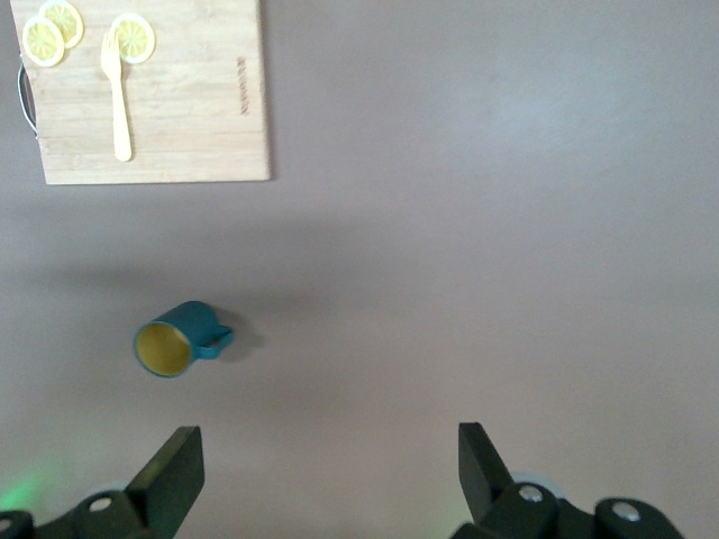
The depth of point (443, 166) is 57.2 cm.
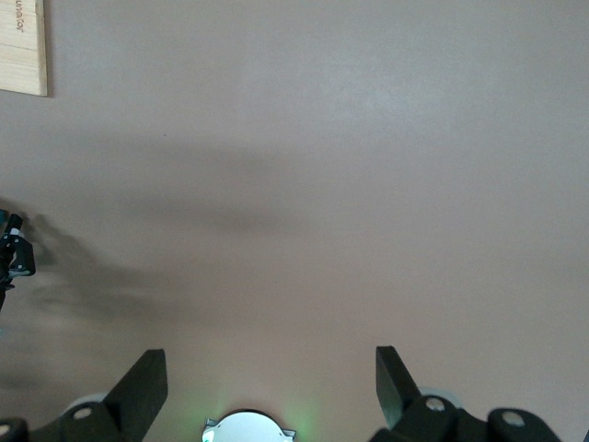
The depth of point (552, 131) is 55.3 cm.
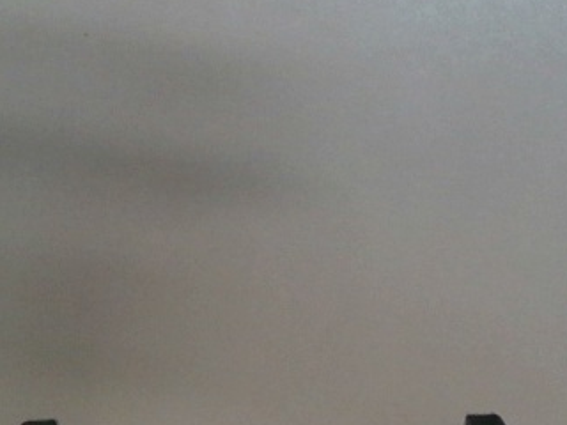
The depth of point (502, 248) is 62.0 cm.
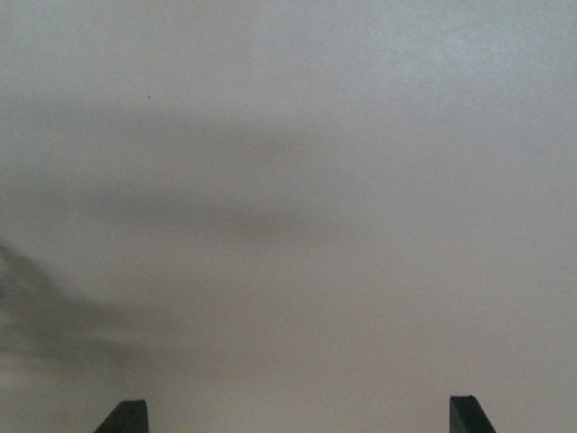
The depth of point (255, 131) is 59.3 cm.
